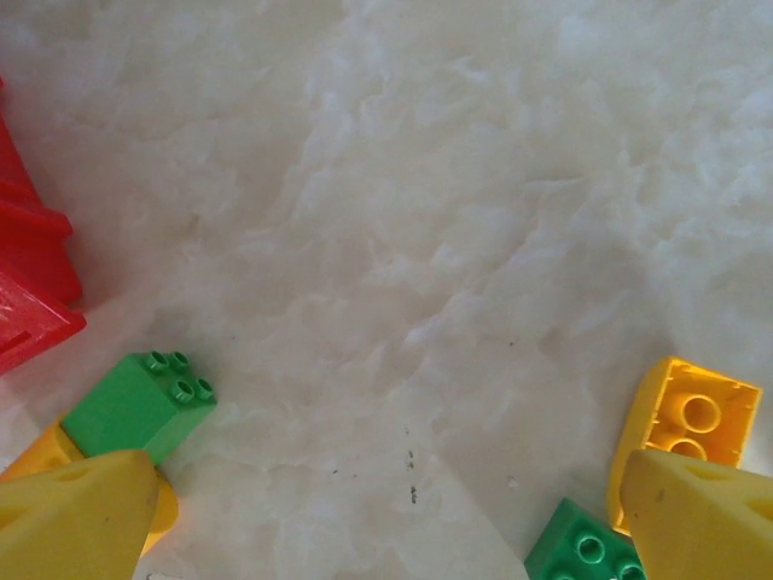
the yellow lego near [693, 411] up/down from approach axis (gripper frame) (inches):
1.5 down
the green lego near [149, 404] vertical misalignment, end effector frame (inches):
1.7 down
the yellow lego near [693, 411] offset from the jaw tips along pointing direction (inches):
2.5
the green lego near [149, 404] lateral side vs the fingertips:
left
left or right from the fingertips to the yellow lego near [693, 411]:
right
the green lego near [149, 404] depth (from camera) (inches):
7.0
